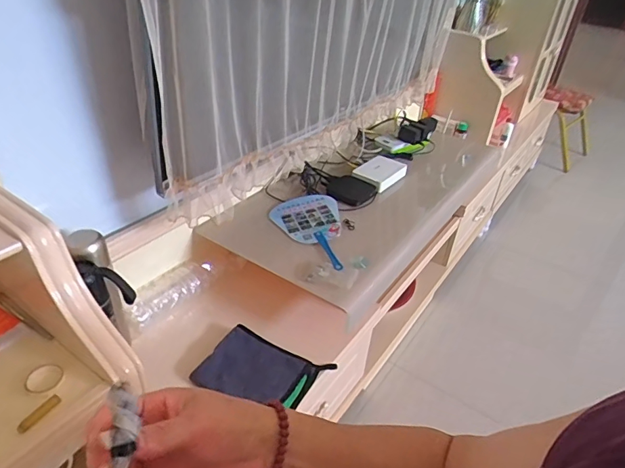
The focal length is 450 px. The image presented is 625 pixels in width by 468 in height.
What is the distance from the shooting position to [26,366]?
0.568 meters

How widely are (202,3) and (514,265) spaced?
5.214ft

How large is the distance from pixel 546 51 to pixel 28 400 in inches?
59.50

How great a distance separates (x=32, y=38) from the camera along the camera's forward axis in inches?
23.90

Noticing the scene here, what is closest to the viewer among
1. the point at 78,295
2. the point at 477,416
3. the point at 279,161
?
the point at 78,295

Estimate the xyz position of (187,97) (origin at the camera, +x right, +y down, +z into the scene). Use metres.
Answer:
(-0.183, -0.201, 0.667)

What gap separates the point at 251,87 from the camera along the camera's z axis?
0.782 meters

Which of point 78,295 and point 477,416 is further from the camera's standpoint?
point 477,416

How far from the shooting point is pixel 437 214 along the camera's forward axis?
103.3 cm

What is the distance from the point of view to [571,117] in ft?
6.136

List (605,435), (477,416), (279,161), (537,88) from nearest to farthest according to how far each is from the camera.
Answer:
1. (605,435)
2. (279,161)
3. (477,416)
4. (537,88)

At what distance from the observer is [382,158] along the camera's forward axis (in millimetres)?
1194

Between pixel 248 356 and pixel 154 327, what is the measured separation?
212 mm

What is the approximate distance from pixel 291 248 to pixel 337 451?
589 mm

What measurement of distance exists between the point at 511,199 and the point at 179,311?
4.338 feet

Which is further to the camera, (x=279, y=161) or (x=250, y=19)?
(x=279, y=161)

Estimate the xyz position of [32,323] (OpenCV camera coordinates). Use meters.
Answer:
(-0.381, 0.122, 0.618)

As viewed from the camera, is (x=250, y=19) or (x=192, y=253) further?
(x=192, y=253)

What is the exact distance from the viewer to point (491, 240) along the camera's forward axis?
1.689 m

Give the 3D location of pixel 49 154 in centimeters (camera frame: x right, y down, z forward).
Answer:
(-40.2, -12.2, 69.4)

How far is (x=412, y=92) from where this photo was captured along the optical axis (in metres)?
1.304

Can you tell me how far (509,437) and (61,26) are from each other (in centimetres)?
71.6

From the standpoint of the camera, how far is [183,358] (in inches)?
32.22
